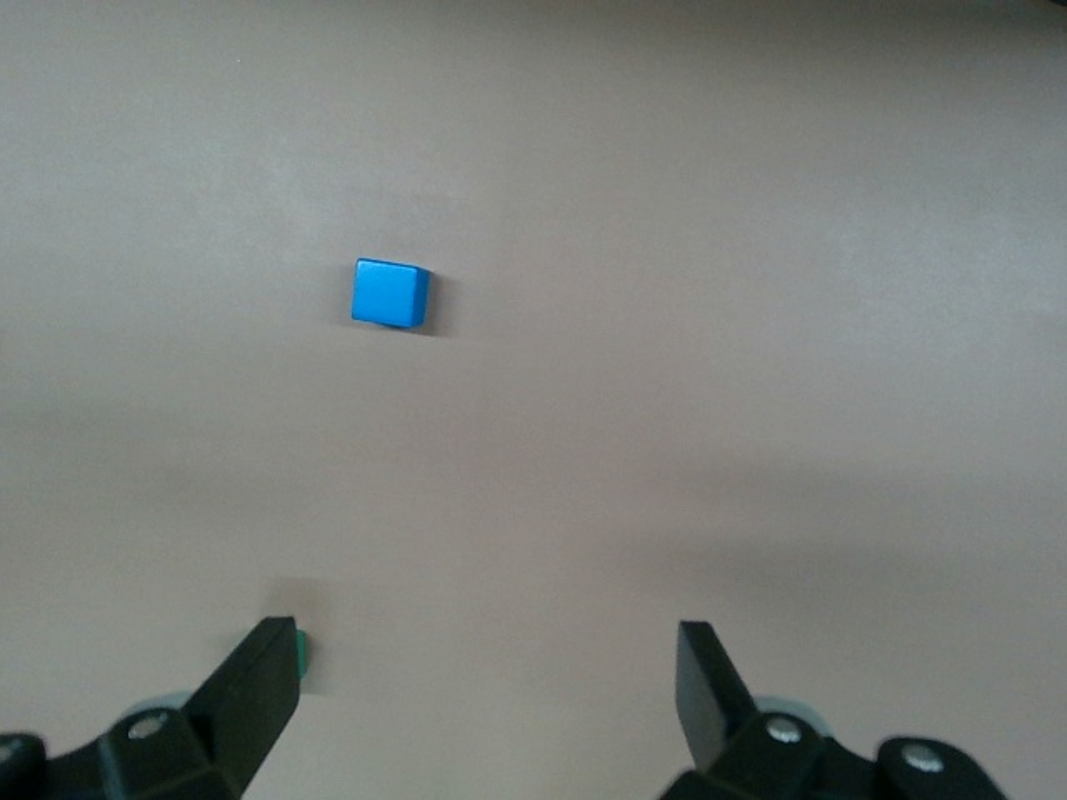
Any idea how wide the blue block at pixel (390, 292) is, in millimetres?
59 mm, roughly.
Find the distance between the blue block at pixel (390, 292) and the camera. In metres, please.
Roughly 0.521 m from the viewpoint.
